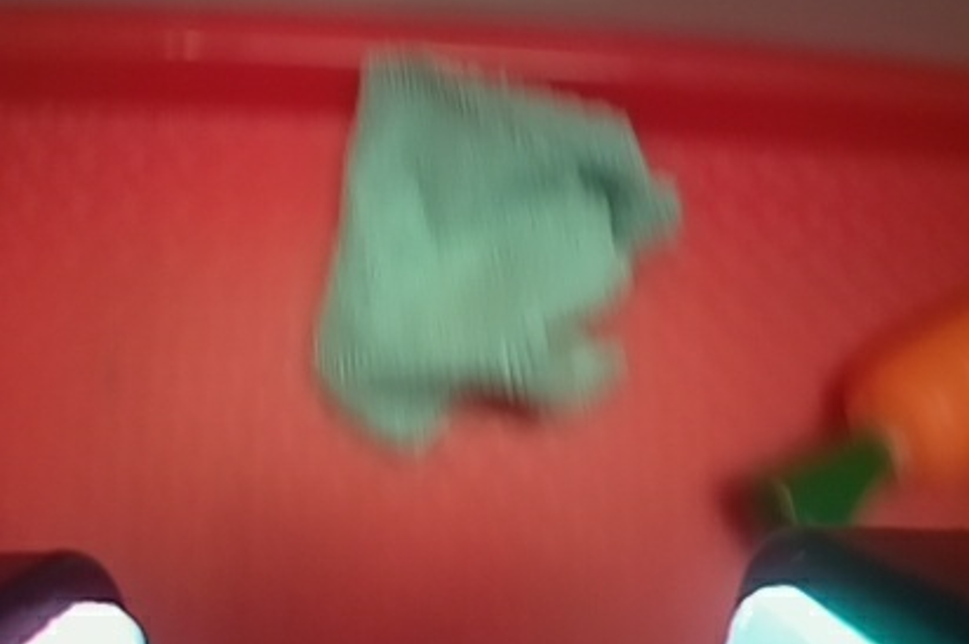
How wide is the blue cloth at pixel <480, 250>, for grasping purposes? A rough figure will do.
6 centimeters

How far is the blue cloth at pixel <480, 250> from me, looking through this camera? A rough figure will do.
15 centimeters

